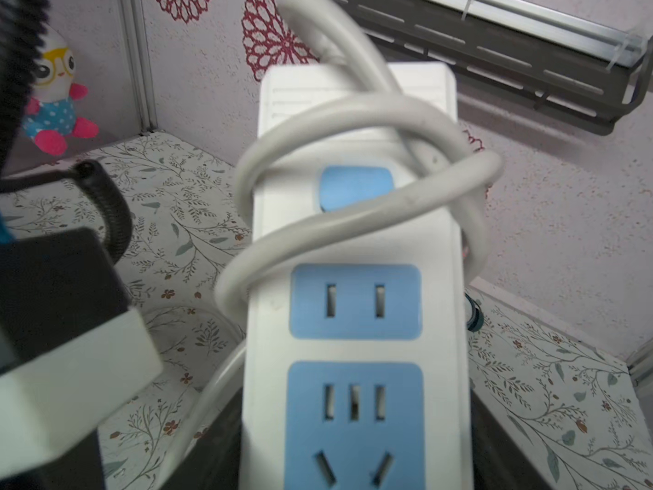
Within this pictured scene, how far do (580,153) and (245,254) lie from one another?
1.874ft

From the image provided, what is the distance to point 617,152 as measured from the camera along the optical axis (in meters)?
0.417

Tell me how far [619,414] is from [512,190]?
1.202 ft

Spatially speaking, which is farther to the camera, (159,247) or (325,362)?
(159,247)

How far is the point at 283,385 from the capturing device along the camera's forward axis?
0.258ft

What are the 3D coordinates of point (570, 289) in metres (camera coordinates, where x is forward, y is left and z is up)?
(0.547, -0.465, -0.079)

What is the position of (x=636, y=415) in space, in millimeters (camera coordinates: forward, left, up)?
(454, -492, -252)

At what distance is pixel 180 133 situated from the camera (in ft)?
2.759

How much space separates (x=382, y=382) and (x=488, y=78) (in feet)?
1.459

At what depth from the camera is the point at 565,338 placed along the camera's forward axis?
1.794ft

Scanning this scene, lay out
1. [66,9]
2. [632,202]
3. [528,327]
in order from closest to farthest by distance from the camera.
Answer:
[632,202]
[528,327]
[66,9]

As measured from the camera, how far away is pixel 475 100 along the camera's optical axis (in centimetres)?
48.0

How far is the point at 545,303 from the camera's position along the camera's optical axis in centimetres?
58.5

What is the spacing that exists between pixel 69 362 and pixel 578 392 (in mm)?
636

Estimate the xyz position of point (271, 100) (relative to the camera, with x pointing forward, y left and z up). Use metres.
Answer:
(0.086, 0.015, 0.037)

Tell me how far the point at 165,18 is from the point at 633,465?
1109mm

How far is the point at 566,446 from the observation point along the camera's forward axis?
0.405 meters

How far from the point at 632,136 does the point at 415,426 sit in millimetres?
564

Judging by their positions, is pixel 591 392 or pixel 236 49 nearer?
pixel 591 392

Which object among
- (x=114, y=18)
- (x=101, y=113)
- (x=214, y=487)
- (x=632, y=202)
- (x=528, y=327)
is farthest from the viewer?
(x=101, y=113)

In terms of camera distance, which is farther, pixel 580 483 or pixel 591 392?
pixel 591 392

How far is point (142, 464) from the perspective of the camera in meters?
0.334

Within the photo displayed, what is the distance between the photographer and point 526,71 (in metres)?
0.355
